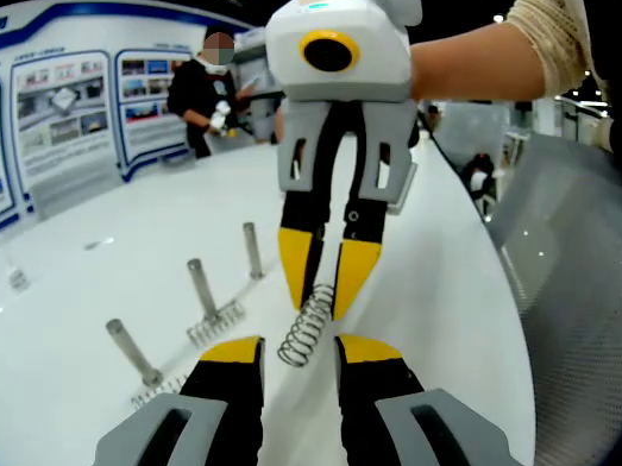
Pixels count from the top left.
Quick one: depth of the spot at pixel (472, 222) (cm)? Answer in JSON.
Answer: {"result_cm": 32.9}
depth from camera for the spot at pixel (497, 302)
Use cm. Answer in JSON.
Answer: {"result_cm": 18.1}
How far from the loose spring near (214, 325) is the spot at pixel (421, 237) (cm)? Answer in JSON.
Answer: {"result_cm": 26.0}
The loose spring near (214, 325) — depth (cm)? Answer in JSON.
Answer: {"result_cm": 19.0}
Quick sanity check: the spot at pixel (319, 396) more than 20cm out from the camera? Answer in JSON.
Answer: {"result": false}
